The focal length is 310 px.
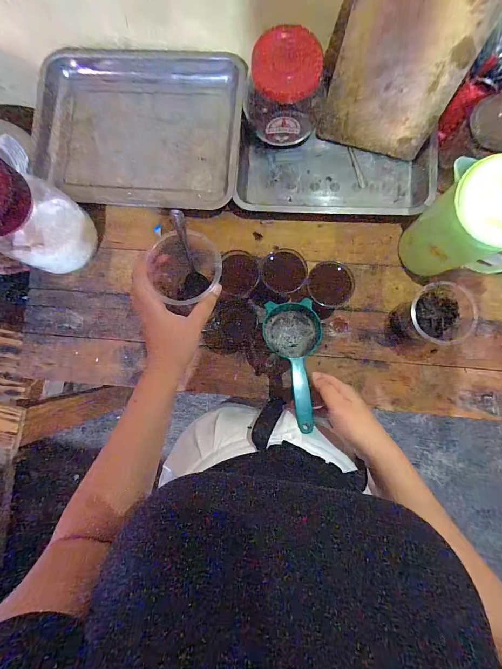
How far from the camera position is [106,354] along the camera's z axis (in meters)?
0.568

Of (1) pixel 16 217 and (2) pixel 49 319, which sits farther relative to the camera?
(2) pixel 49 319

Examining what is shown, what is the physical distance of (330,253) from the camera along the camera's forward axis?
0.573m

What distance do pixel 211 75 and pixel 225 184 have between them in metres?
0.214

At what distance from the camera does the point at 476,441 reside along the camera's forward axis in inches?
49.60

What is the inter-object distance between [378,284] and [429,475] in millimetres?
1059

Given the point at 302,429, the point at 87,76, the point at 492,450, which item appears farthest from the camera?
the point at 492,450

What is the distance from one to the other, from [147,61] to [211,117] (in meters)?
0.179

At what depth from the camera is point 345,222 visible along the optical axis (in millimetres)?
569

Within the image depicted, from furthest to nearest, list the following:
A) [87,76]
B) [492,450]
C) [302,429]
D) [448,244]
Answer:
[492,450] > [87,76] > [448,244] > [302,429]

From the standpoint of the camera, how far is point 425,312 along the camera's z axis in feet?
1.536

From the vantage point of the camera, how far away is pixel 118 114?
60.7 centimetres

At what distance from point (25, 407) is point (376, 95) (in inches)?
37.36

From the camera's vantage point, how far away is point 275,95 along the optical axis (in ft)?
1.588

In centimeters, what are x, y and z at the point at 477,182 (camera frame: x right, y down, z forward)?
(26.4, -17.8, 36.5)

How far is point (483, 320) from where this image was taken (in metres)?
0.534

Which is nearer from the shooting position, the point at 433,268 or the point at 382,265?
the point at 433,268

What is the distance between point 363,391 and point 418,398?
0.307ft

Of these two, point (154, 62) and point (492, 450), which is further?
point (492, 450)

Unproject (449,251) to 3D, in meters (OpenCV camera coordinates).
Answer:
(0.287, -0.119, 0.451)

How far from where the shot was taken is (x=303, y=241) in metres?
0.577

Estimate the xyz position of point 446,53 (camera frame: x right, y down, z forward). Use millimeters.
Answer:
(267, -385, 428)

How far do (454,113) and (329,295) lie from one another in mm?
335
